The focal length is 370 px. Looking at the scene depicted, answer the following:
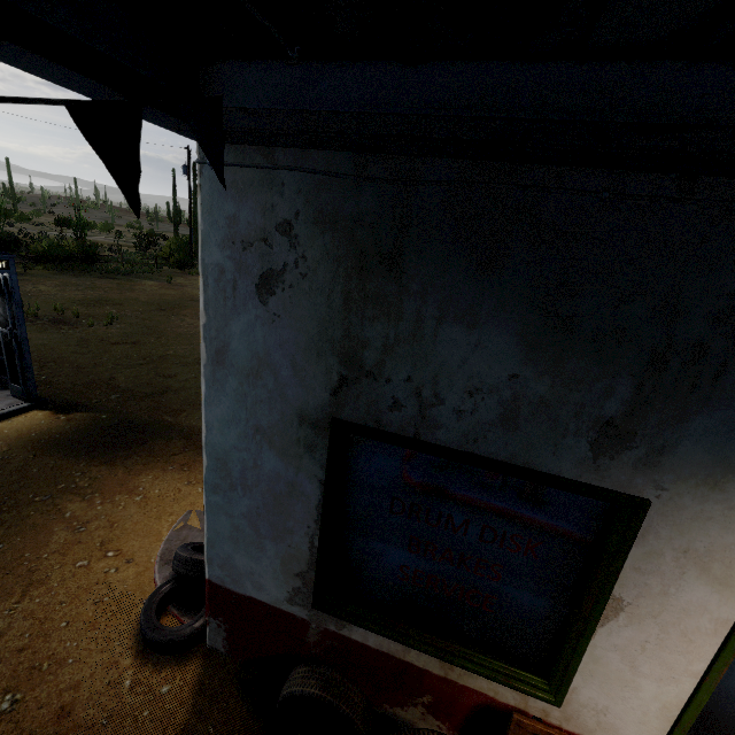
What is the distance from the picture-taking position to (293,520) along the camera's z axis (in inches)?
103

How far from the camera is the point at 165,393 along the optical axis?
798 centimetres

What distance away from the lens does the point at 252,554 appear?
2.84m

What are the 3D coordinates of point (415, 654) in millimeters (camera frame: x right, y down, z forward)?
(338, 2034, 2609)

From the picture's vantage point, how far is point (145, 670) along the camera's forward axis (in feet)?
10.2

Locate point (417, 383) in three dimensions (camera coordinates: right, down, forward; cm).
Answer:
(28, 9, 206)

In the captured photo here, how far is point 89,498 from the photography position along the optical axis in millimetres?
4773

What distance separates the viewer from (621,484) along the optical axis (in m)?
1.88

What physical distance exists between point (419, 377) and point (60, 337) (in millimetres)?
12370

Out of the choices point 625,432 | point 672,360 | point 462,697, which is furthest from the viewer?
point 462,697

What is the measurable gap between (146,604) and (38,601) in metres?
1.08

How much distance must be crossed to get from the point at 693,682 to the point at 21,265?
27344 millimetres

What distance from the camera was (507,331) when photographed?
185 cm

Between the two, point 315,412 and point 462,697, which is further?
point 462,697

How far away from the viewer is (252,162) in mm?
2006

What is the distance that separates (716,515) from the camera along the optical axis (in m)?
1.79

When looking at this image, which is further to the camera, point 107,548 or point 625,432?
point 107,548

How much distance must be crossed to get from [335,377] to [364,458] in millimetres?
578

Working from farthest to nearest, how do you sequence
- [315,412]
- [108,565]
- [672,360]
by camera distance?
[108,565], [315,412], [672,360]

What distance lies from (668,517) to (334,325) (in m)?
2.00

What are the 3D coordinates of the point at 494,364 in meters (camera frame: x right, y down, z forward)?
(0.66, -0.01, 1.91)

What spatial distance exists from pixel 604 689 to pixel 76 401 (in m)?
8.67

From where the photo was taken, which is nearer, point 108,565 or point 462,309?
point 462,309
